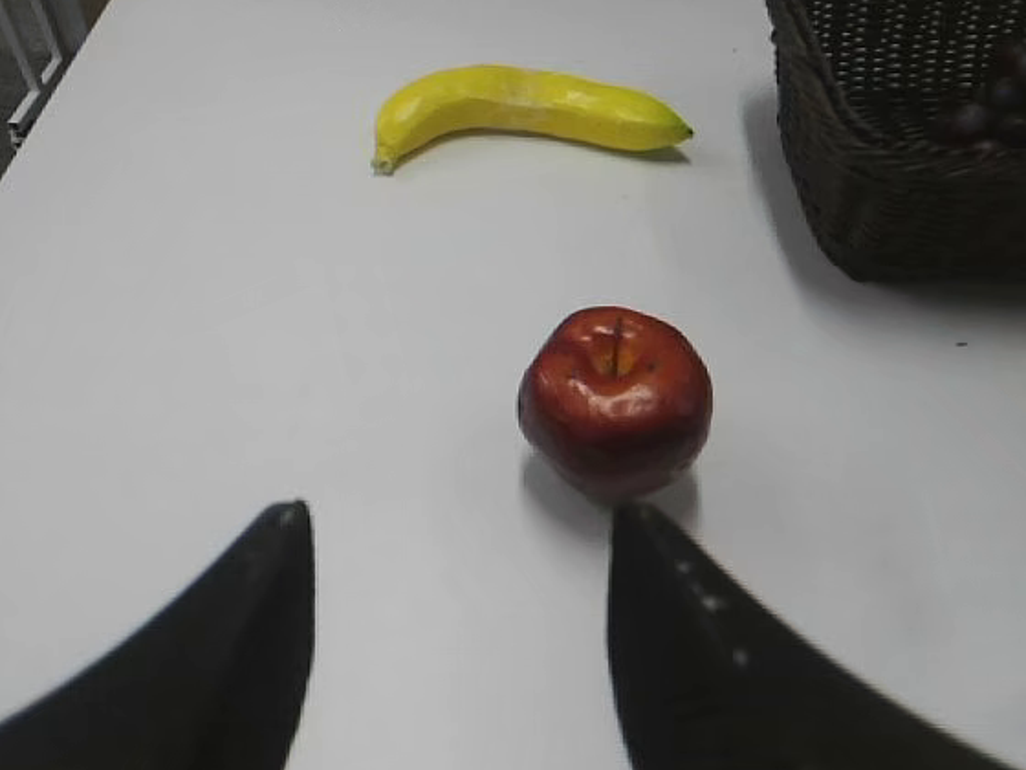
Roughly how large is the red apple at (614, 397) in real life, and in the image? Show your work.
Real span: about 6.9 cm
Edges: (552, 335), (685, 468)
Span in pixels = sqrt((685 - 552)^2 + (468 - 335)^2) = 188 px
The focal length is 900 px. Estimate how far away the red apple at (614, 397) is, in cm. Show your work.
Distance from the camera = focal length * real span / span in pixels = 900 * 6.9 / 188 = 33.0 cm
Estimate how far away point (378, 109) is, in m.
0.53
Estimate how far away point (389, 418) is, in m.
0.40
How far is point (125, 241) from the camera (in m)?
0.47
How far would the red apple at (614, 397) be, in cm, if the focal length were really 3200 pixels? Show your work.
Distance from the camera = focal length * real span / span in pixels = 3200 * 6.9 / 188 = 117.4 cm
